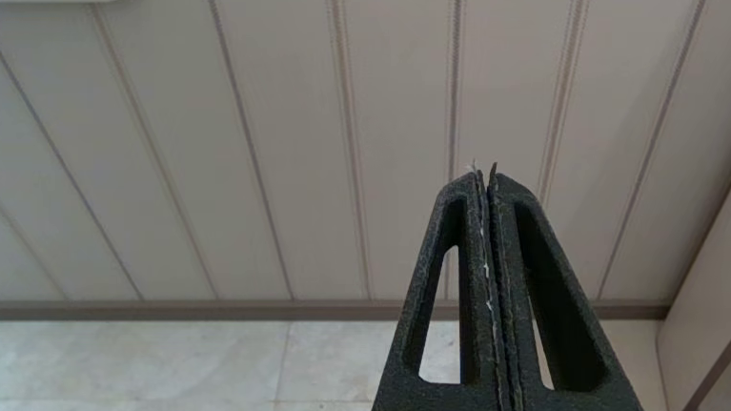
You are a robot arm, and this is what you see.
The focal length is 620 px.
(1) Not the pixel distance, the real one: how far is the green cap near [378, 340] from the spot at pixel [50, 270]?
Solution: This photo doesn't show any green cap.
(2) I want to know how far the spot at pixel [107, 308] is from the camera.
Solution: Seen from the camera, the spot at pixel [107, 308] lies at a depth of 101.0 cm.
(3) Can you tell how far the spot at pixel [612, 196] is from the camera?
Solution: The spot at pixel [612, 196] appears at a camera distance of 77.2 cm.
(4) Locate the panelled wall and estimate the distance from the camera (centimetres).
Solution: [294, 102], 70.4 cm
